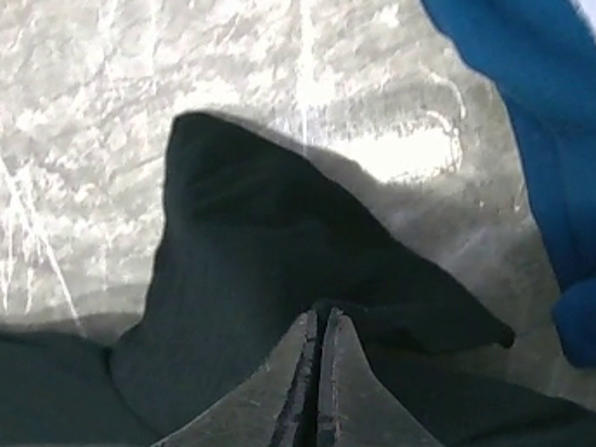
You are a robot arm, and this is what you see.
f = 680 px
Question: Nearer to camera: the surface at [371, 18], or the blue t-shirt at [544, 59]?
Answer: the blue t-shirt at [544, 59]

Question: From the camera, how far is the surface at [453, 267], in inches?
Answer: about 10.5 inches

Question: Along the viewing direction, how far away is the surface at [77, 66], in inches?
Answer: about 13.1 inches

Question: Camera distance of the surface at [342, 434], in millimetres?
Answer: about 82 millimetres

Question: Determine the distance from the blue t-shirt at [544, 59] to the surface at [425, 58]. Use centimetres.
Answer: about 7.1 centimetres

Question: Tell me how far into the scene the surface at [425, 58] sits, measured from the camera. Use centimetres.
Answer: about 25.9 centimetres

